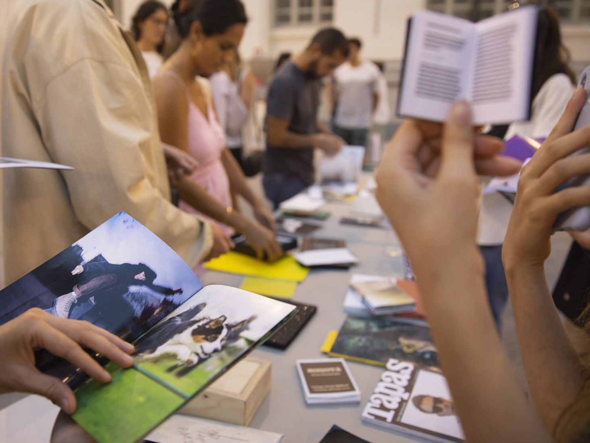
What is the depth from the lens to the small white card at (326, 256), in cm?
172.9
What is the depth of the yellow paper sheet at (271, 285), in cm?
146.8
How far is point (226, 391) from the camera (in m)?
0.834
